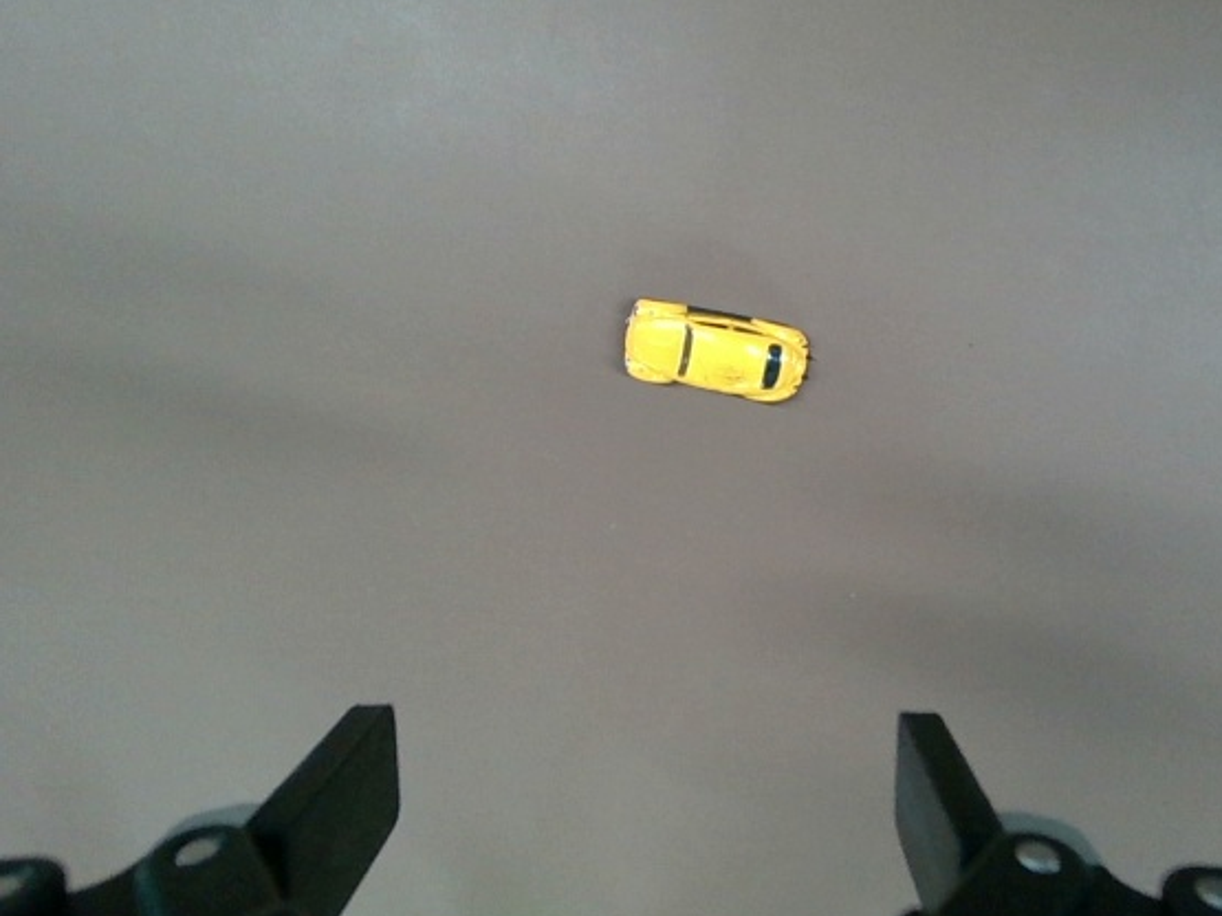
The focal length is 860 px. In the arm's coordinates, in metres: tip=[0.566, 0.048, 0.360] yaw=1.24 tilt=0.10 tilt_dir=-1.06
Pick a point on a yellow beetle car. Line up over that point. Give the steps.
Yellow beetle car: pixel (721, 351)
Going straight down, the gripper lands at: (726, 404)
Offset right in the picture ≈ -0.001 m
Offset up in the picture ≈ 0.037 m
Picture right, in the arm's axes = (cos(yaw), sin(yaw)) = (cos(1.24), sin(1.24)) = (0.325, 0.946)
Picture up, in the arm's axes = (-sin(yaw), cos(yaw)) = (-0.946, 0.325)
Move = offset right * picture right + offset up * picture up = -0.001 * (0.325, 0.946) + 0.037 * (-0.946, 0.325) = (-0.035, 0.011) m
Goal = tip + move = (0.566, 0.048) + (-0.035, 0.011) = (0.531, 0.059) m
Distance to move = sqrt((-0.035)^2 + 0.011^2) = 0.037 m
Lined up already (within 0.02 m)? 0.037 >= 0.02, so no
